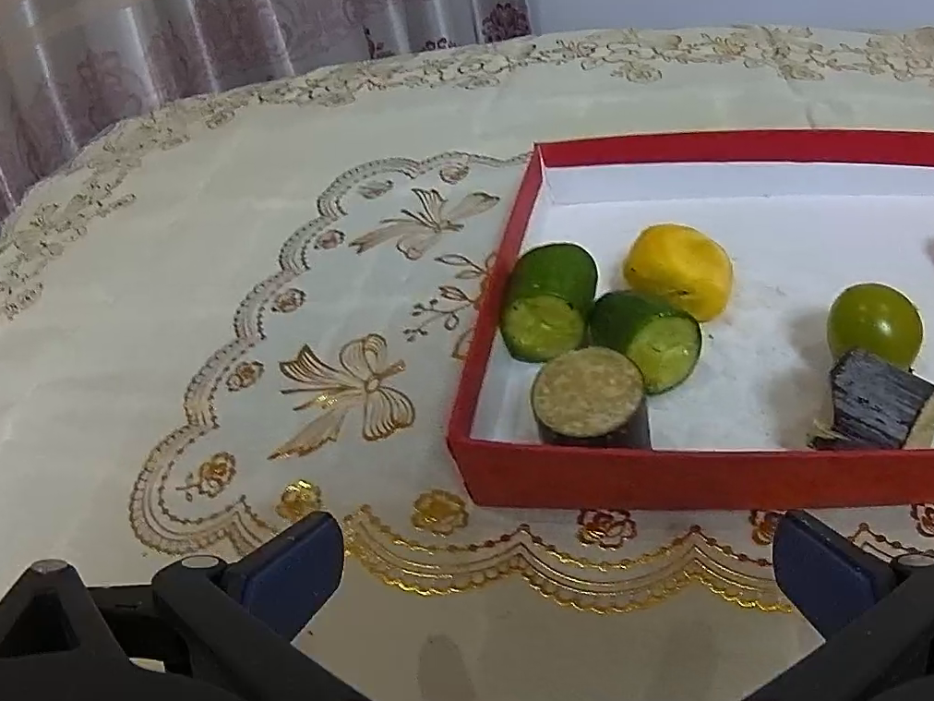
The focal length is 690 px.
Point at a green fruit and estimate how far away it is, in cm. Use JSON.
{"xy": [876, 320], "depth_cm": 21.0}
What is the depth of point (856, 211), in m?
0.306
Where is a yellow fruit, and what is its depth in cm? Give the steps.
Position in the image: (681, 266)
Edge pixels: (632, 244), (730, 291)
Span in pixels = sqrt((730 - 632)^2 + (291 - 244)^2) = 109 px
Real span ≈ 4.1 cm
Distance from the camera = focal length * real span / span in pixels = 690 * 4.1 / 109 = 26.0 cm
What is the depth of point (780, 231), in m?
0.301
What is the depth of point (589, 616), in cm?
18.4
